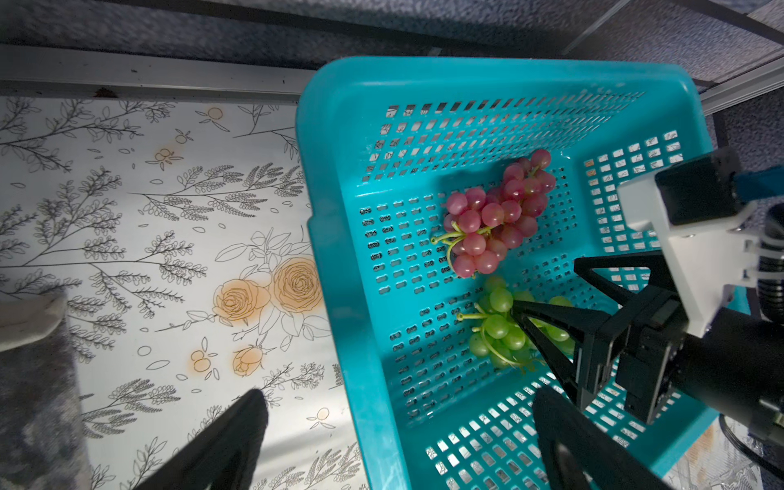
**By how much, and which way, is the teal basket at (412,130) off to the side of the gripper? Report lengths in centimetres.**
Right by 1.0 cm

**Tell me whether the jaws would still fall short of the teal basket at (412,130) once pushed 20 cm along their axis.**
No

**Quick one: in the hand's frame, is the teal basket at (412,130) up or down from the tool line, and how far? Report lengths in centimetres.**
Up by 6.9 cm

